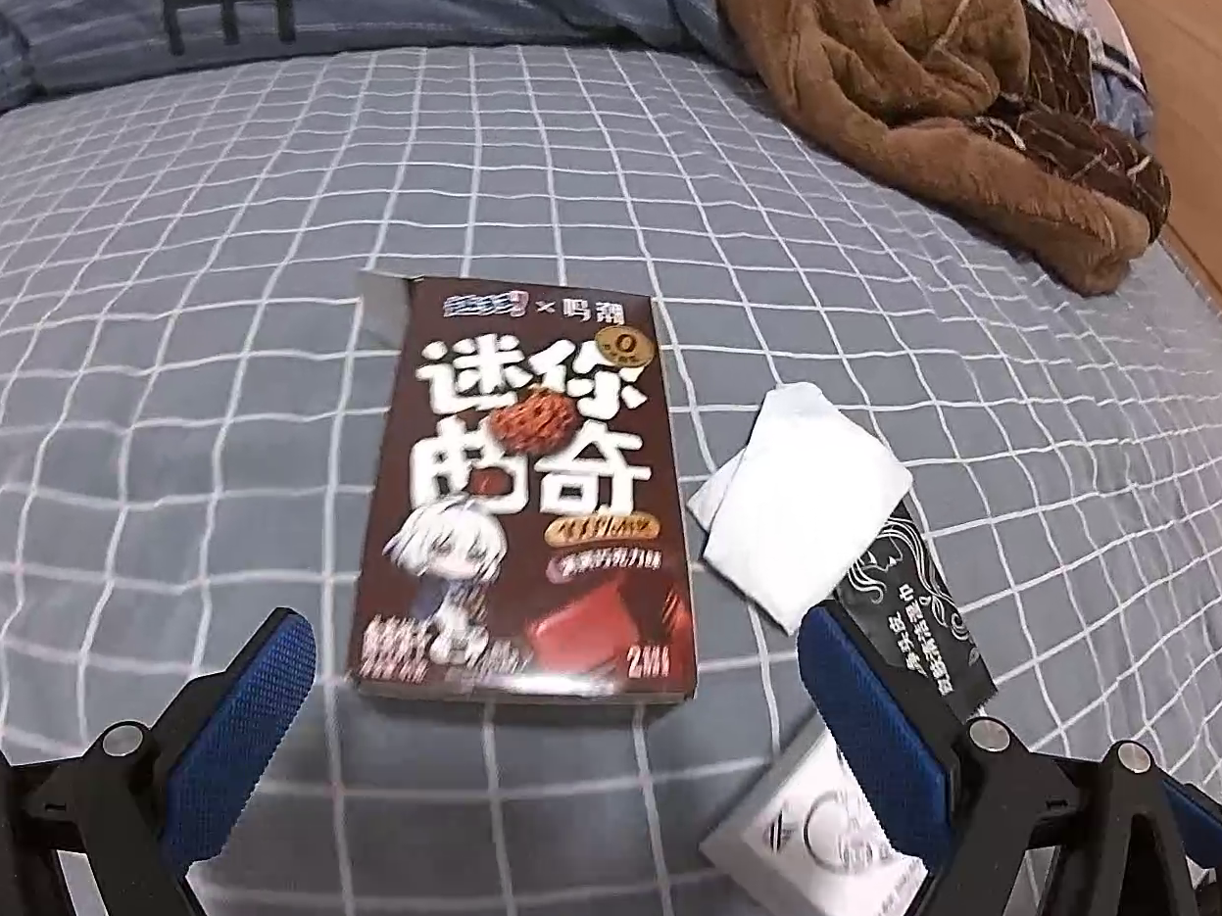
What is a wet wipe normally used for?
Cleaning skin or surfaces
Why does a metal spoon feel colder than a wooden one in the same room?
Metal conducts heat away from your hand faster than wood does.
Can I get the width of the dark brown snack box at (525,509)?
approx. 8.9 cm
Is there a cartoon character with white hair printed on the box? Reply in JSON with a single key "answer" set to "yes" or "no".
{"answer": "yes"}
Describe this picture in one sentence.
A brown snack box, a folded white item, a black sachet and a white square packet lie on a grey-blue checked sheet, with brown fuzzy fabric behind them and black and blue gripper fingers in front.
how far away is the black wet-wipe sachet at (917,607) from the white tissue at (800,500)
approx. 7.0 cm
